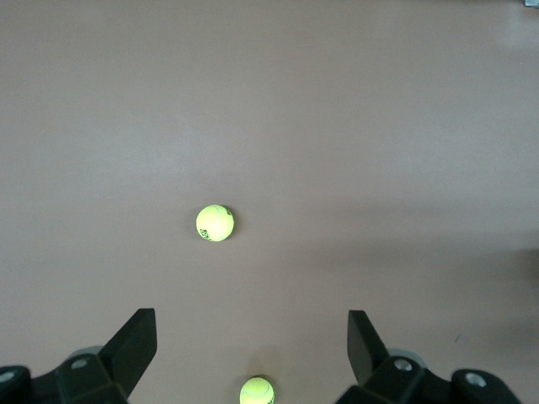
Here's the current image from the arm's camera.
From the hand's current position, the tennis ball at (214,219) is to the left.
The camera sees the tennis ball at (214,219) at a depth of 0.583 m.
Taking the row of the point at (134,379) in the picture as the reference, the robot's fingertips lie above it.
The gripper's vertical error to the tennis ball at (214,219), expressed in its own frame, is 0.001 m up.
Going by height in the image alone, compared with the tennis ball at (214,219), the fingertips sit lower.
